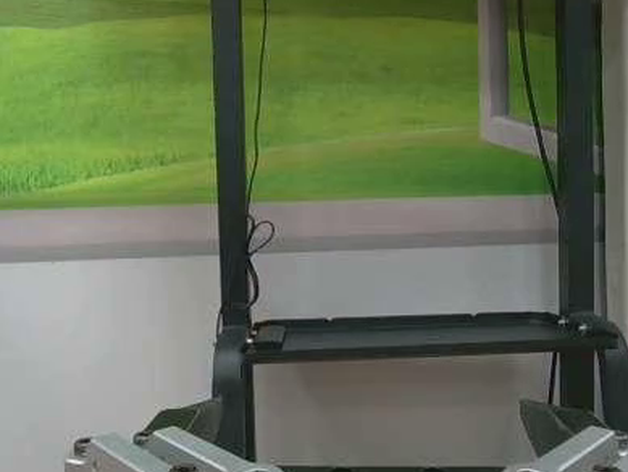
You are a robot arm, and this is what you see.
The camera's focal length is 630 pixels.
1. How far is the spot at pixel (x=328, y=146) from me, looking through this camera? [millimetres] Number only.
1068
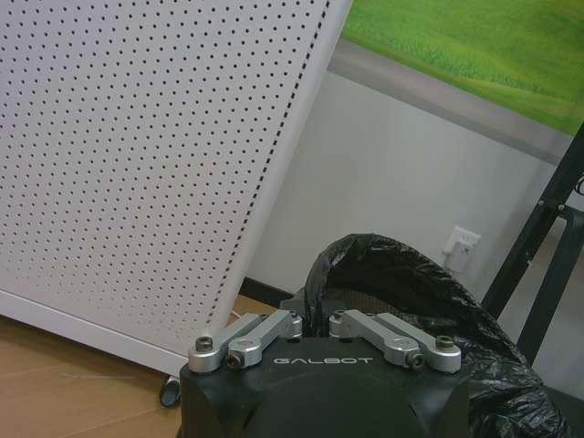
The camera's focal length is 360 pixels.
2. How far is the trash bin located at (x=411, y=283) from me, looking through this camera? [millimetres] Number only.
324
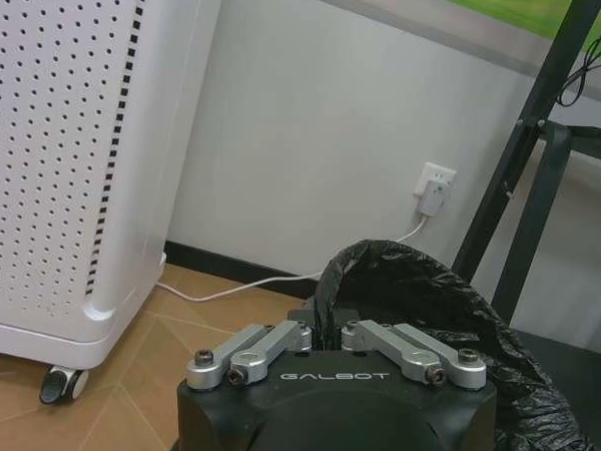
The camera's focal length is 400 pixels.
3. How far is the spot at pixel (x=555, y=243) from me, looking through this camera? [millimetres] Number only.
1053
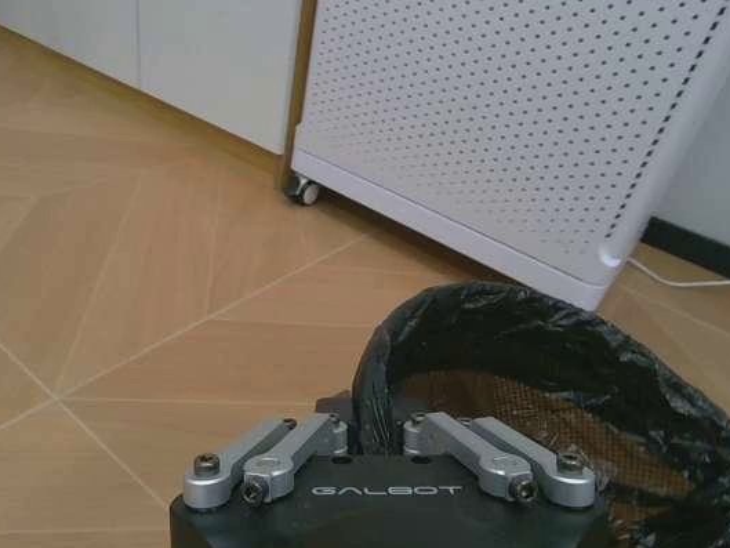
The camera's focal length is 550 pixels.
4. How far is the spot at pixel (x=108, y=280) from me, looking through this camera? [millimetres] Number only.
704
